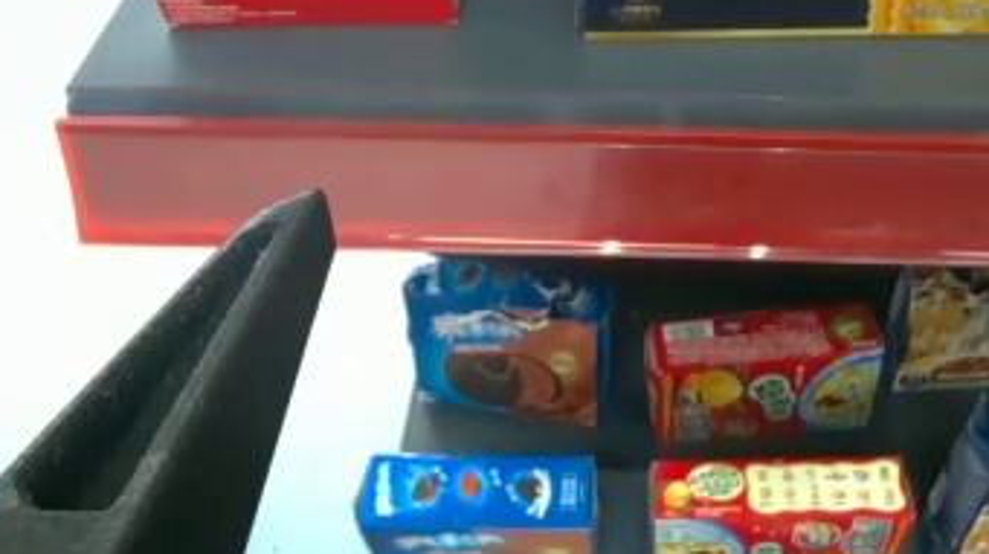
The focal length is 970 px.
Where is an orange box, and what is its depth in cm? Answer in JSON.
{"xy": [758, 520], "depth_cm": 55.2}
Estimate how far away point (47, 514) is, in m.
0.078
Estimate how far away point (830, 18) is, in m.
0.297
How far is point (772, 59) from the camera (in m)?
0.296
